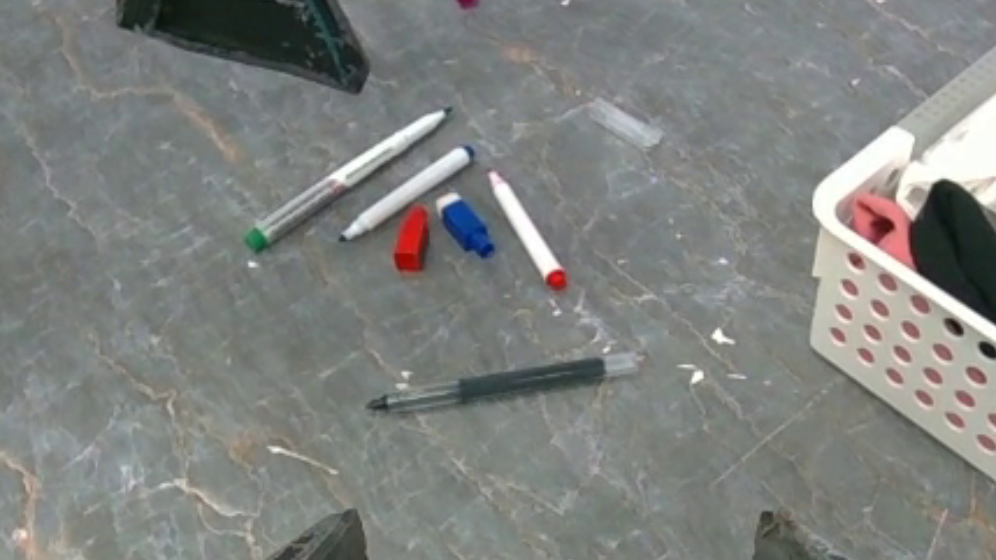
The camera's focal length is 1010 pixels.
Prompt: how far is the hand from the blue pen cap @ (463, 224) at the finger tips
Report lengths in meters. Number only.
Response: 0.352

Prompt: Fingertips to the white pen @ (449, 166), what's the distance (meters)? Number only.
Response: 0.392

